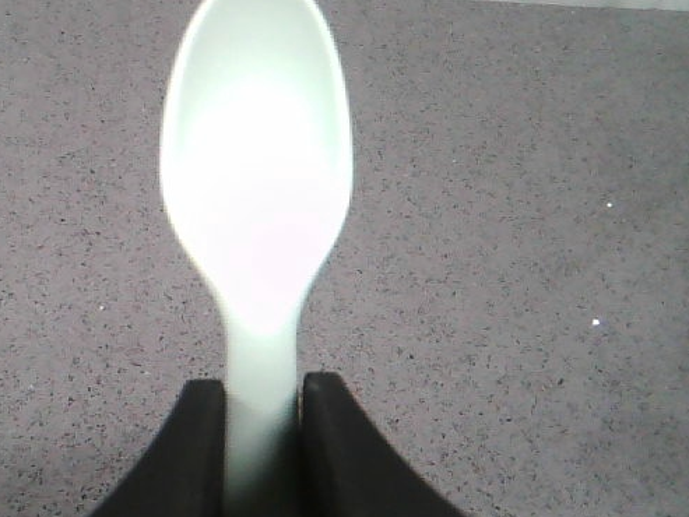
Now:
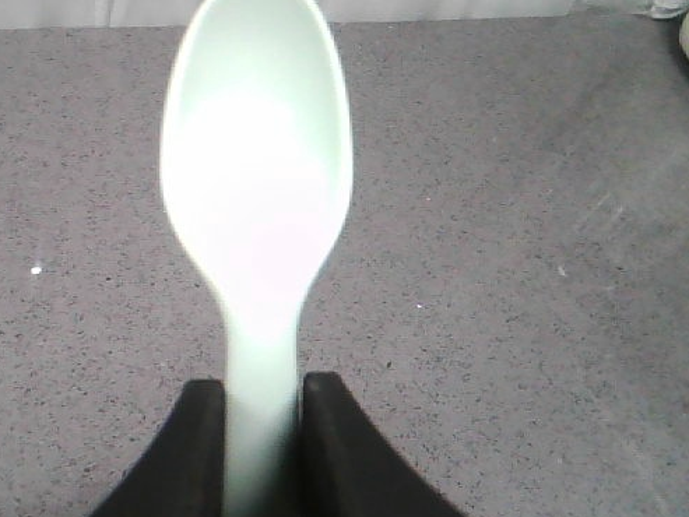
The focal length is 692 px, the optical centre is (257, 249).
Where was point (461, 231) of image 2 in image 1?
[643, 243]
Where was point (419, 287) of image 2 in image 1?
[595, 300]
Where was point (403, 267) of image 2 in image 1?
[577, 276]
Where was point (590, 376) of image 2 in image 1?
out of view
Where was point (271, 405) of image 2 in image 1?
moved
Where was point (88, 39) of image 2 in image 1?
hidden
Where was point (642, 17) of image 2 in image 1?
out of view
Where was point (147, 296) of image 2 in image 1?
hidden
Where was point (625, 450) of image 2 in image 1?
out of view
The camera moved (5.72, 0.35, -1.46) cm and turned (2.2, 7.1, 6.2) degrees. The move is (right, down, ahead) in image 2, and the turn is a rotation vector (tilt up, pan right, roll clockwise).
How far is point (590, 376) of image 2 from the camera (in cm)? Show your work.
In image 1: out of view, so can't triangulate
Estimated depth ≈ 54.3 cm
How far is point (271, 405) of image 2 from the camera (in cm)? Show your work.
In image 1: it moved, so can't triangulate
Estimated depth ≈ 11.2 cm
